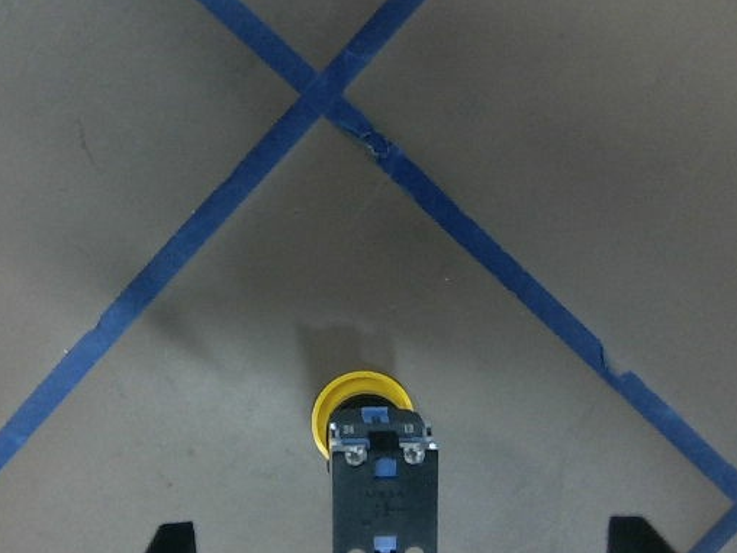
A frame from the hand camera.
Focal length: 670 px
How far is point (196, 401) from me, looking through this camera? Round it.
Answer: 25 centimeters
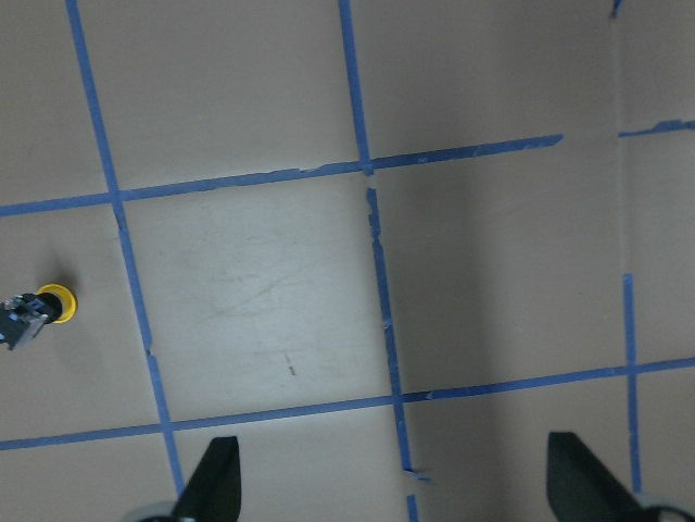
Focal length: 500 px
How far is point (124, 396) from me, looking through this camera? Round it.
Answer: 51 centimeters
